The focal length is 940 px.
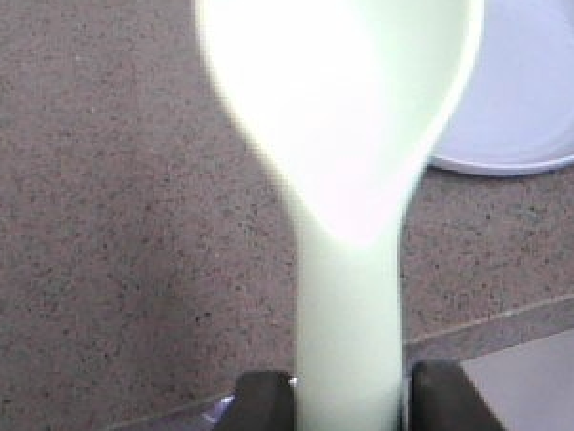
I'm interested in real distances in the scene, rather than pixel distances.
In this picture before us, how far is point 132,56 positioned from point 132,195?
0.404ft

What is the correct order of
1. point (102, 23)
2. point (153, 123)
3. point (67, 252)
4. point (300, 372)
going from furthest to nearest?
point (102, 23) → point (153, 123) → point (67, 252) → point (300, 372)

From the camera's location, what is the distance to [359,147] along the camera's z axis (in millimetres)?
116

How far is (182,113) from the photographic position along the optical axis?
60.6cm

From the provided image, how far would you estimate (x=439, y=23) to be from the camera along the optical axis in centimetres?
12.2

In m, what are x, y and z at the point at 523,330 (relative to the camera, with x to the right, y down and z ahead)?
(0.138, 0.067, 0.539)

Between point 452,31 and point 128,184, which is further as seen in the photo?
point 128,184

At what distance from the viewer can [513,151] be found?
582mm

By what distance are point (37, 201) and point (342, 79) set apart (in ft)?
1.52

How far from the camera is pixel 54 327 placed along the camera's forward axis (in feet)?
1.66

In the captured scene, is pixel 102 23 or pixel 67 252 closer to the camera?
pixel 67 252

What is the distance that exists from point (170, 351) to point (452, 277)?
16.3 cm

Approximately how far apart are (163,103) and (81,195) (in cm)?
8.9

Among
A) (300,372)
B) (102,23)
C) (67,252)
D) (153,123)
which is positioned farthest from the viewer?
(102,23)

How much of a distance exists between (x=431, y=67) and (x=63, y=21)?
0.58m

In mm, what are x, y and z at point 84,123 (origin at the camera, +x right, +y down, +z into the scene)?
(-127, -58, 598)

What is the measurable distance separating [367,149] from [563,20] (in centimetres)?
59.3

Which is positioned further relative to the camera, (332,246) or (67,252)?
(67,252)

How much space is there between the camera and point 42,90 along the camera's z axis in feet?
2.02

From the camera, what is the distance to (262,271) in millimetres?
531

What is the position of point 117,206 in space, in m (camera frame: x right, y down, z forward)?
(-0.099, -0.005, 0.557)

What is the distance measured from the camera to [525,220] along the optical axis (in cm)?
55.9

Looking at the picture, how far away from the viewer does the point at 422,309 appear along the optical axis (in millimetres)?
518
